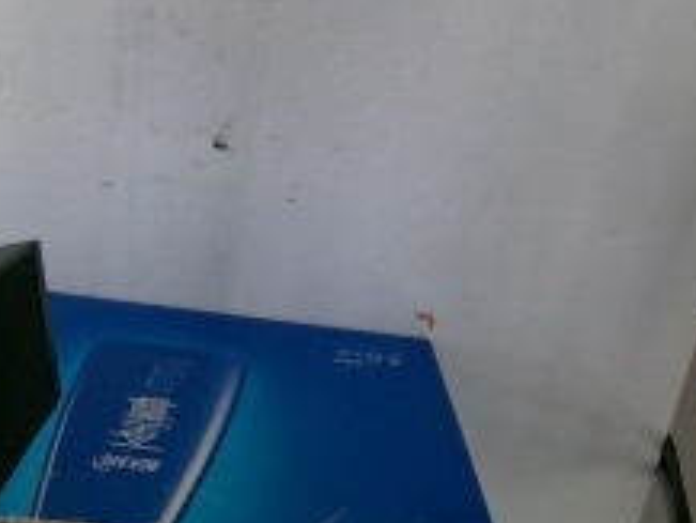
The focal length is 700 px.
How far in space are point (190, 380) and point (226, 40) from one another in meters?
0.151

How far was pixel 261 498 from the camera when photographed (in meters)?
0.226

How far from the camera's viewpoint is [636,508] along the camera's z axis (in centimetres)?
40.9

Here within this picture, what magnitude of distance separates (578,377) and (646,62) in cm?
16.3

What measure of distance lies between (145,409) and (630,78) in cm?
25.9

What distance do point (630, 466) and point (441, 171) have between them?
0.206m

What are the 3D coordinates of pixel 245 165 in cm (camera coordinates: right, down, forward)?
(-4.9, -4.6, 33.0)

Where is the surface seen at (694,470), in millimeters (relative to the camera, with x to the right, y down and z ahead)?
(580, 350, 1191)

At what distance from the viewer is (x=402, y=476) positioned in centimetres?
25.1

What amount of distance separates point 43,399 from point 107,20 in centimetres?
25.5

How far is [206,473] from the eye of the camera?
0.765 feet

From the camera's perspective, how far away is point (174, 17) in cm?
30.5

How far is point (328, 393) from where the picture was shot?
296 mm

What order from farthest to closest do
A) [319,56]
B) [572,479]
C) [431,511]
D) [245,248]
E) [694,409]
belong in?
1. [694,409]
2. [572,479]
3. [245,248]
4. [319,56]
5. [431,511]

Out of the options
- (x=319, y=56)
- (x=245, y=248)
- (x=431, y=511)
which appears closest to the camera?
(x=431, y=511)

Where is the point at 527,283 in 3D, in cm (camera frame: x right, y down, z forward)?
(9.1, 1.1, 35.8)

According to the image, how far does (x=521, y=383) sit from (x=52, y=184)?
0.260 m

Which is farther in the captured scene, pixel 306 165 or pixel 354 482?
pixel 306 165

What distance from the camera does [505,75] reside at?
1.057 feet

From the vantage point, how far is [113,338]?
30.9 cm

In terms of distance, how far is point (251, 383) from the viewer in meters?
0.293

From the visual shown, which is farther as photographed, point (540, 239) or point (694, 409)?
point (694, 409)

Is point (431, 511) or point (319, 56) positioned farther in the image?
point (319, 56)
